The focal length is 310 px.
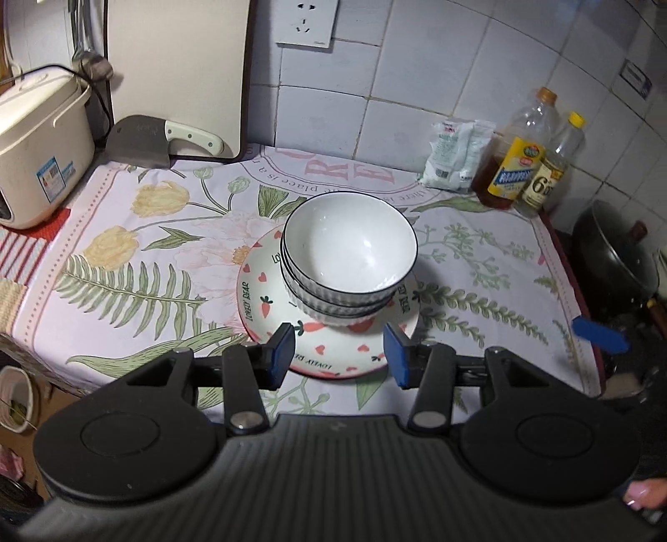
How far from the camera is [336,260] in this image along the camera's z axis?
31.1cm

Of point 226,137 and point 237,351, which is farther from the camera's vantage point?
point 226,137

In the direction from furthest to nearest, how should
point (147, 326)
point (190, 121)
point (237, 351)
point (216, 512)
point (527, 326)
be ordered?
point (190, 121), point (527, 326), point (147, 326), point (237, 351), point (216, 512)

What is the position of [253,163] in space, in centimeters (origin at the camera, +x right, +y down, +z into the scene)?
(-14.0, -16.1, 49.7)

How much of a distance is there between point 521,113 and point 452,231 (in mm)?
253

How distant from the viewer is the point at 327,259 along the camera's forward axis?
311mm

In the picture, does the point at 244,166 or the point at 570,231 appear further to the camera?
the point at 570,231

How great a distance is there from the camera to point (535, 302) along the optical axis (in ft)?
1.401

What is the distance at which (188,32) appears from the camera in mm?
335

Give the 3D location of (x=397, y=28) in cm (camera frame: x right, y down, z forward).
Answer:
(9.1, -34.2, 36.4)

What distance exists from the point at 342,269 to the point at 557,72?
512 millimetres

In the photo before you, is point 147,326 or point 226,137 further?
point 226,137

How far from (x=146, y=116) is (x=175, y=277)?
302 millimetres

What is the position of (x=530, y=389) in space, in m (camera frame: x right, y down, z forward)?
(0.050, 0.034, 0.063)

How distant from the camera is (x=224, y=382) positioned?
0.251 feet

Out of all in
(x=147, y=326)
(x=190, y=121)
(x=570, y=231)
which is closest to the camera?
(x=147, y=326)

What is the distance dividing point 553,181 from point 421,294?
37.8 cm

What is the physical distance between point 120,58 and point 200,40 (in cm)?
15.9

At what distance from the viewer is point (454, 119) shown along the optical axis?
0.462 meters

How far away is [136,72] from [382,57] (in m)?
0.404

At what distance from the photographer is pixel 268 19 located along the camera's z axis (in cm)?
35.5

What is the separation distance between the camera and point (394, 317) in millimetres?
336

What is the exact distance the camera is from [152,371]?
0.078 m
